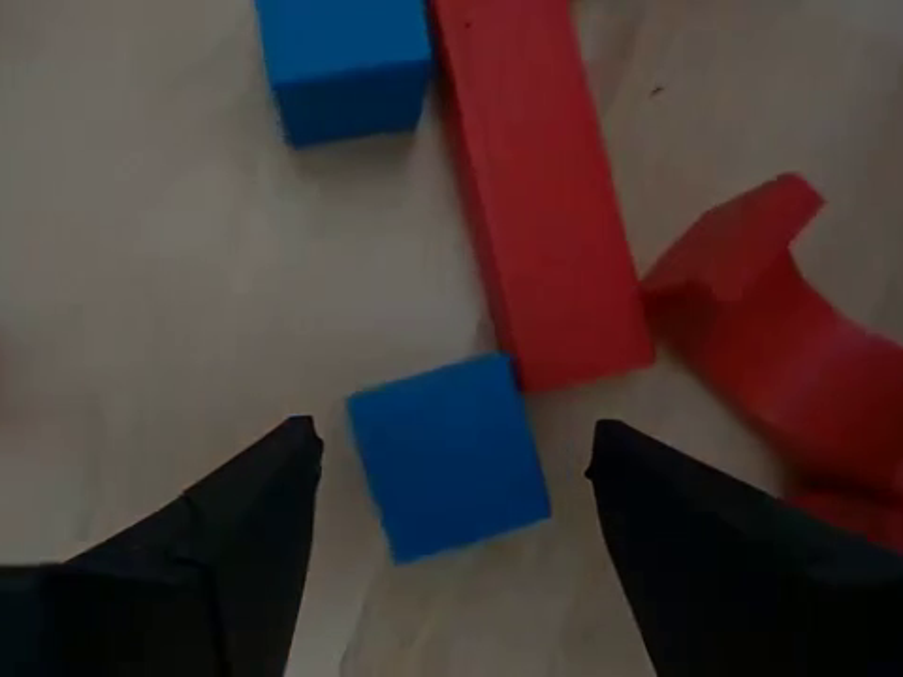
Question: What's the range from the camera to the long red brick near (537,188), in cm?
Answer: In this image, the depth of the long red brick near (537,188) is roughly 12.6 cm.

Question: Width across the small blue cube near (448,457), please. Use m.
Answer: A grasp on the small blue cube near (448,457) requires a jaw opening of about 0.031 m.

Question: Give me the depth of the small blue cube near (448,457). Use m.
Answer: The small blue cube near (448,457) lies at roughly 0.112 m from the camera.

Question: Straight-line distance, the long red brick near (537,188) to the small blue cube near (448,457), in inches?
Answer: The long red brick near (537,188) and the small blue cube near (448,457) sit about 2.3 in from each other.

